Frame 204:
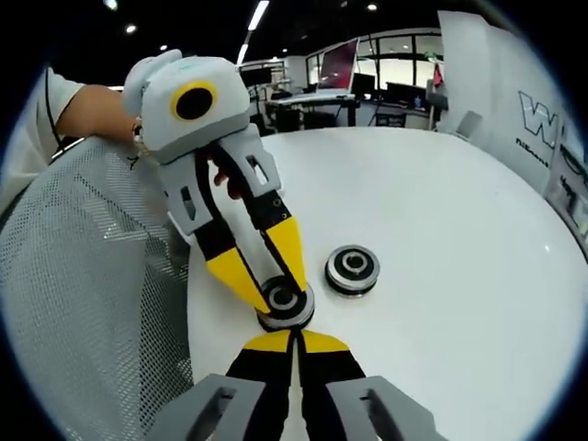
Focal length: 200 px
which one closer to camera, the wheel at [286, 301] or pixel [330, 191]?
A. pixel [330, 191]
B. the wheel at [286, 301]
B. the wheel at [286, 301]
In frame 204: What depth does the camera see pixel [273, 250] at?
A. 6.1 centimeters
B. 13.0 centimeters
B. 13.0 centimeters
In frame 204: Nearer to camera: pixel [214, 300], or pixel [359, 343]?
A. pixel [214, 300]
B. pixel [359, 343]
B. pixel [359, 343]
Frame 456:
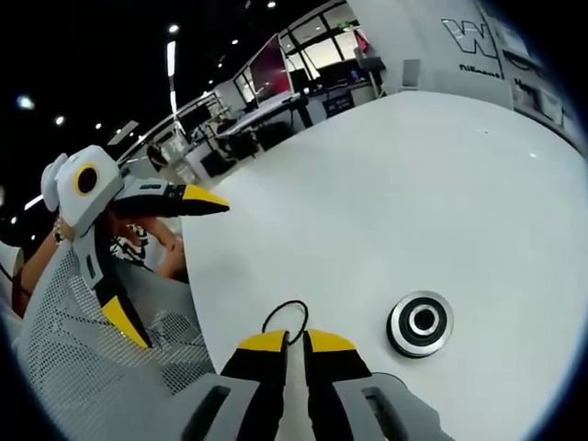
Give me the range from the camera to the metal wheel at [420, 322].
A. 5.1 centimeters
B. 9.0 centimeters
B. 9.0 centimeters
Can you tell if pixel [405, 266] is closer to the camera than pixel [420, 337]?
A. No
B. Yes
A. No
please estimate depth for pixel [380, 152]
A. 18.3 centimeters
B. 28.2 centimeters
B. 28.2 centimeters
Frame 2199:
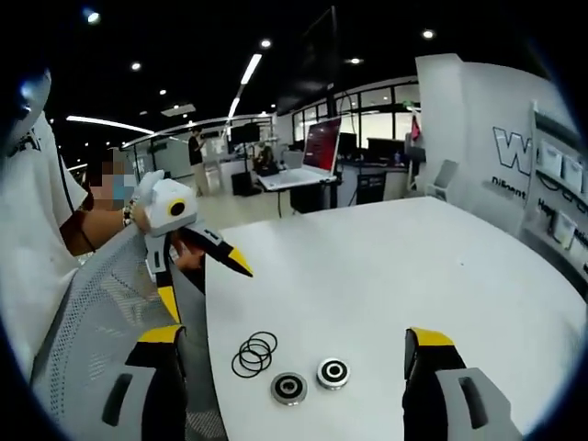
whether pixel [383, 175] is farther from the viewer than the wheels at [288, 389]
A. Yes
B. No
A. Yes
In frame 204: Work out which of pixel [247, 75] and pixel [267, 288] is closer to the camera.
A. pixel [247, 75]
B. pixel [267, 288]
B. pixel [267, 288]
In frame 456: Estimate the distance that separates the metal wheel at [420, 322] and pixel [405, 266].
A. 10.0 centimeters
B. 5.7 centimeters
B. 5.7 centimeters
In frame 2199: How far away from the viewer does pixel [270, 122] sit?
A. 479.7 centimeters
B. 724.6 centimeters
A. 479.7 centimeters
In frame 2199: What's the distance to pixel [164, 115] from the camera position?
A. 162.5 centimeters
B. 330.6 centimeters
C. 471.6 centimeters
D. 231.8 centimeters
B. 330.6 centimeters
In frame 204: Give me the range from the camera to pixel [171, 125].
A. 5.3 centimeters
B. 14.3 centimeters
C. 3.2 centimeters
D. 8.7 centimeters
D. 8.7 centimeters
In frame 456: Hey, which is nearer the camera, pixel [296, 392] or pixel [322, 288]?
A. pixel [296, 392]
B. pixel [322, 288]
A. pixel [296, 392]
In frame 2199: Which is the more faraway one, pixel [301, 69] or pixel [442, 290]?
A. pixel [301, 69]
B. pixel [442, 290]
A. pixel [301, 69]
